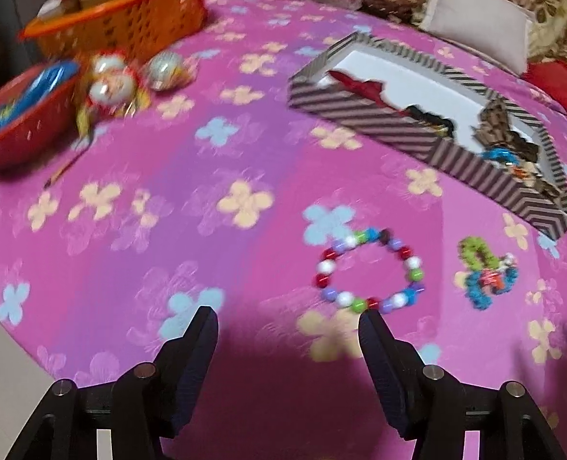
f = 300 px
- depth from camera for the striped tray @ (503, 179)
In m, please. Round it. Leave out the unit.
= 0.22
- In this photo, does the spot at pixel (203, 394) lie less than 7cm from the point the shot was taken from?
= nope
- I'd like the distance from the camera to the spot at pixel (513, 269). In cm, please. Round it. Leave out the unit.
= 19
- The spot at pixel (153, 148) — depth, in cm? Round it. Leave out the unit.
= 25
